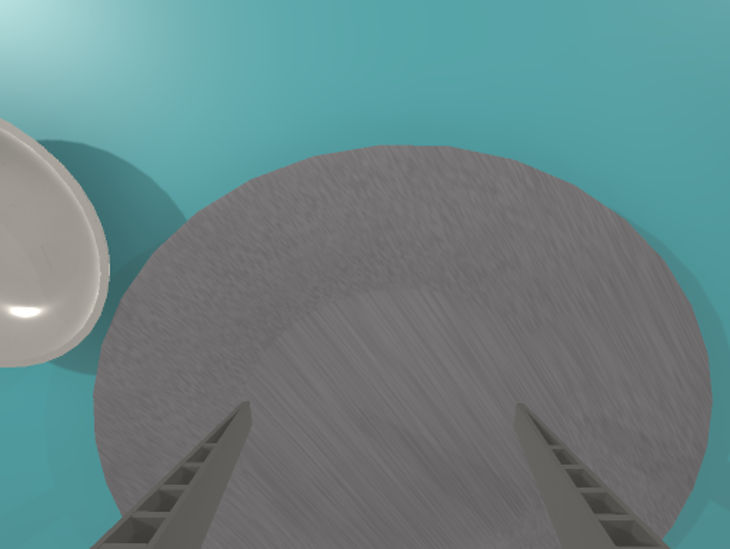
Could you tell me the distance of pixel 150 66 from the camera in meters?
0.151

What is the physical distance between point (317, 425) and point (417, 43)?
161 mm

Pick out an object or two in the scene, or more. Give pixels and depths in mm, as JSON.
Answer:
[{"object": "plate", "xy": [402, 388], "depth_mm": 179}, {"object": "bowl", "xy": [6, 243], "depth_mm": 168}]

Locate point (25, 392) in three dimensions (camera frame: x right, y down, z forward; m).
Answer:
(-0.155, 0.055, 0.192)

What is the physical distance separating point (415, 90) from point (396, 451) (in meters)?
0.155

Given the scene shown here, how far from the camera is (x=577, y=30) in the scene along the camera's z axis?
141 millimetres

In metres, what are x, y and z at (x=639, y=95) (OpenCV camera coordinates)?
(0.100, -0.065, 0.146)

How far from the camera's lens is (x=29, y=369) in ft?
0.618

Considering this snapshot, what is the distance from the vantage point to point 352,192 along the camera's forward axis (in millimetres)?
144

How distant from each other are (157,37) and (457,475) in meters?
0.218

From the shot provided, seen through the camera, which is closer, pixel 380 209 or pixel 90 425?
pixel 380 209

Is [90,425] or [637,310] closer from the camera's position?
[637,310]

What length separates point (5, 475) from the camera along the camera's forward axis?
20.6 centimetres

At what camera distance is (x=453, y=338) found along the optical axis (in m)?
0.171

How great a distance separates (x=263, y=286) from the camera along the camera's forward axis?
0.162 meters

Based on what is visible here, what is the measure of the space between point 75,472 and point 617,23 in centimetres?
30.2

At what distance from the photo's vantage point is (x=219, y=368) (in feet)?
0.575
